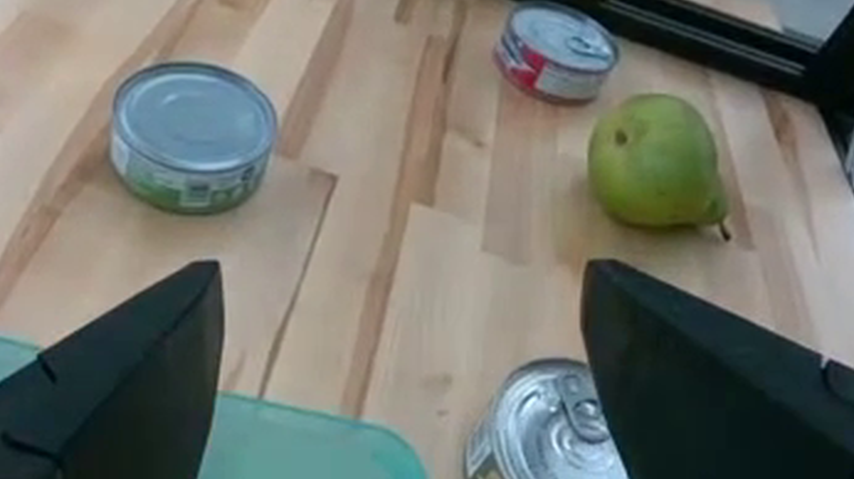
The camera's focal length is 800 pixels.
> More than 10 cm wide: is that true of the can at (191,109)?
Nope.
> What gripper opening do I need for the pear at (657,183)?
Approximately 7.1 cm.
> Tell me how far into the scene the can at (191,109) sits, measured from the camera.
Its depth is about 41.8 cm.
